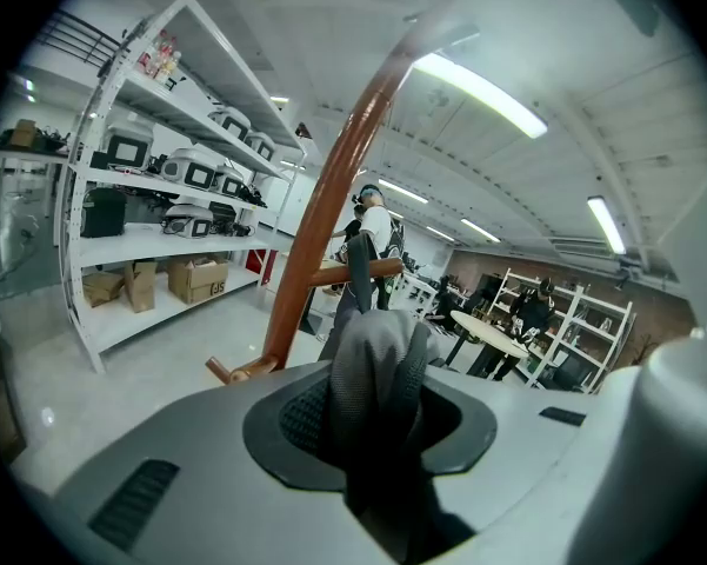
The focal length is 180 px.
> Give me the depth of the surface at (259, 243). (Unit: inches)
77.1
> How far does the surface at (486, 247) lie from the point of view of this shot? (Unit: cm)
434.7
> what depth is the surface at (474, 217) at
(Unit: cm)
385.2
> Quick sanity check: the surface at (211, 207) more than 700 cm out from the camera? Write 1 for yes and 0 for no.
0
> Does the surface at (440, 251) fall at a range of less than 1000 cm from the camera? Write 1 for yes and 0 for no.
1
